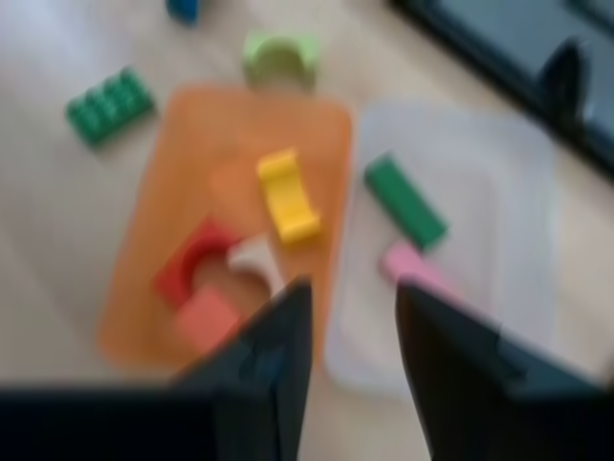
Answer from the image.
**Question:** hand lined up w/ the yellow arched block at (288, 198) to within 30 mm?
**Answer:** no

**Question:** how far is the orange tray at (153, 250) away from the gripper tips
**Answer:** 224 mm

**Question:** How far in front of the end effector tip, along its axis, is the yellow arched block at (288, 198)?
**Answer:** 199 mm

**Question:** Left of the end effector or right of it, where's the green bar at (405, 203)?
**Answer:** right

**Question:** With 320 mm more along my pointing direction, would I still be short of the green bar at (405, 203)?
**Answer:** no

